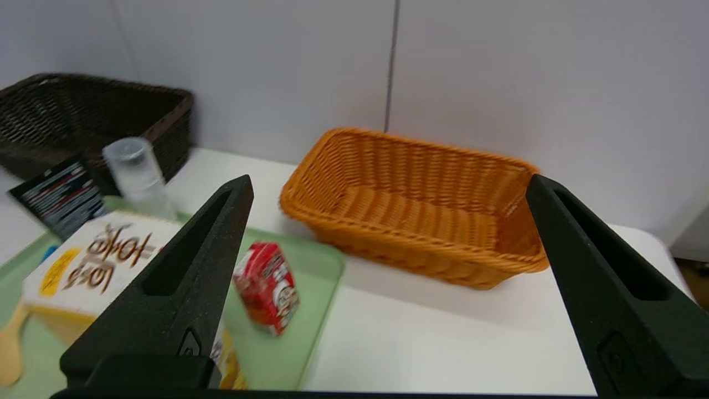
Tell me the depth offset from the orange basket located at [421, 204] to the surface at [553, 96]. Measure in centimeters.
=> -9.3
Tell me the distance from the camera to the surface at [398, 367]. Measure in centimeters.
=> 35.5
